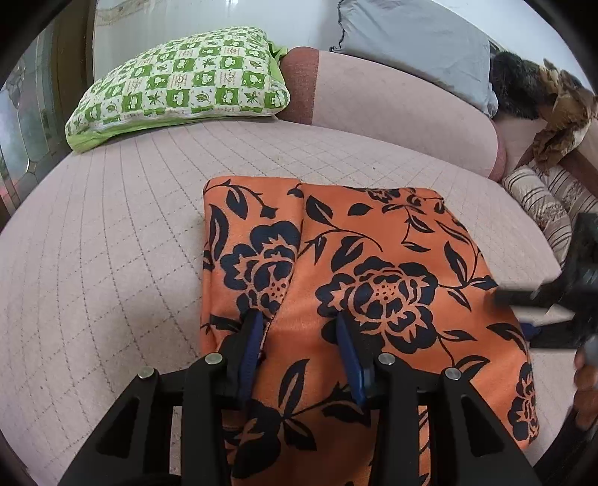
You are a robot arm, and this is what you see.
Input: Let me know the depth of the pale pink quilted sofa seat located at <112, 242>. Report lengths in mm.
Output: 169 millimetres
Input: The green-and-white checked pillow located at <179, 82> is how far from the camera? Report lengths in mm.
Output: 290 millimetres
Input: Checking: how far is the spot at <291, 452> from my camera right now? Report lengths in mm.
Output: 75 millimetres
Input: From the camera's viewpoint, is the spot at <365, 140> closer in than the spot at <366, 435>?
Output: no
Input: Tell me the distance between the camera and the spot at <329, 246>. Report lengths in mm.
Output: 153 millimetres
